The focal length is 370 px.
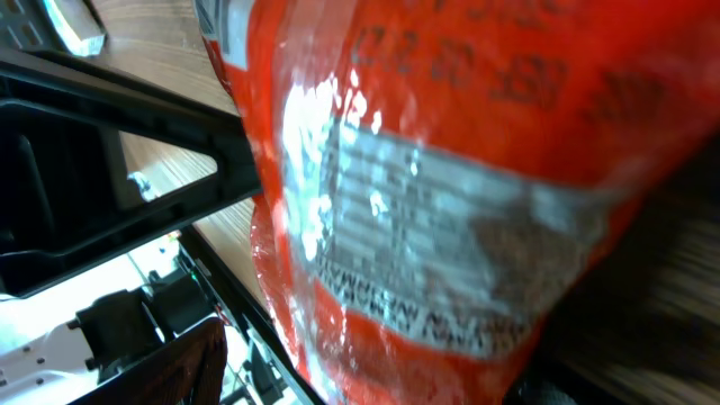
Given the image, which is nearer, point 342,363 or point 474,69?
point 474,69

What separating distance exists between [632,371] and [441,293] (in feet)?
0.134

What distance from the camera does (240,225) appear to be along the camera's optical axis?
0.899 ft

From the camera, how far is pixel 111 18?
0.285m

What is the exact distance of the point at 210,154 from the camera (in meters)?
0.100

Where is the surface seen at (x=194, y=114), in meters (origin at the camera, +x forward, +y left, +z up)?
(0.100, 0.045, 0.024)

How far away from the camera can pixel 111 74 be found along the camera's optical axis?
112mm

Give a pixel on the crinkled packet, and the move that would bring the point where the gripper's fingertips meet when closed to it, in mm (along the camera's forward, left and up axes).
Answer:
(450, 169), offset (-43, -13, 39)

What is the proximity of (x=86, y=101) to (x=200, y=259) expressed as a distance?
409 millimetres

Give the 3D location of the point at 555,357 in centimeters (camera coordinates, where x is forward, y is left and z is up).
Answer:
(8.0, -4.4, -3.4)

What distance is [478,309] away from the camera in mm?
60

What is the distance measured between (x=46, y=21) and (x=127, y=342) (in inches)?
16.12

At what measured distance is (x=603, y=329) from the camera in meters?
0.067

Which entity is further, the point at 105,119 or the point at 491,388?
the point at 105,119

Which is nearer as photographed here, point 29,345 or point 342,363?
point 342,363

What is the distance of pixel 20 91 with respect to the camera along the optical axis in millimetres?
86

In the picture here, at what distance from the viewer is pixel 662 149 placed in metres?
0.044
